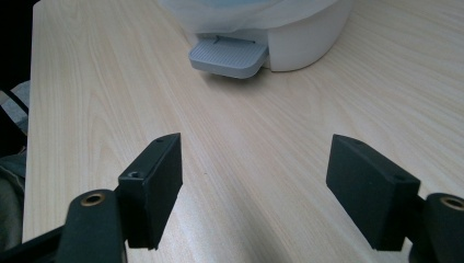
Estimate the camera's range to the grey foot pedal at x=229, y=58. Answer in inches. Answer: Maybe 7.9 in.
